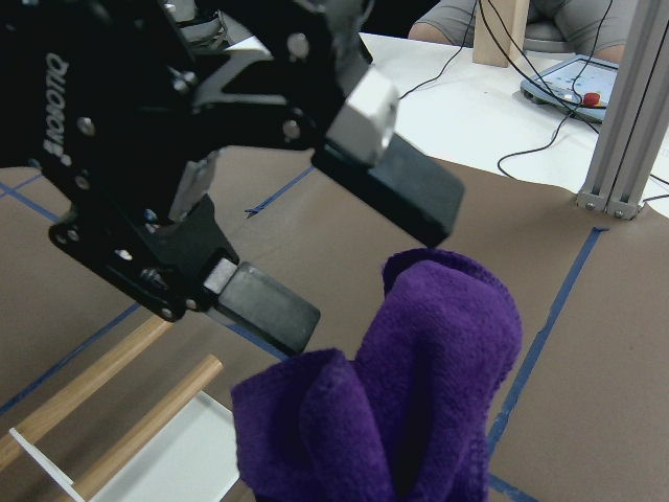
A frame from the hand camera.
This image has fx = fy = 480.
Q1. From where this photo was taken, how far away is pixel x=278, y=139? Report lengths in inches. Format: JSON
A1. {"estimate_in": 5.5}

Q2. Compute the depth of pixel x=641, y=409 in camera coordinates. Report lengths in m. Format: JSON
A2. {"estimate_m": 0.409}

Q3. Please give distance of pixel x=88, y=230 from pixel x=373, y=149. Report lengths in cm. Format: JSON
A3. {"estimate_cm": 12.5}

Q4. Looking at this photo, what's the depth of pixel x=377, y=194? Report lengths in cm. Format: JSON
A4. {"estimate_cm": 14.0}

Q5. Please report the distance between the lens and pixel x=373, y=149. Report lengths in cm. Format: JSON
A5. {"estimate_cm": 13.1}

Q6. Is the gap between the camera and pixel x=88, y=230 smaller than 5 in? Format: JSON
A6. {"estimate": false}

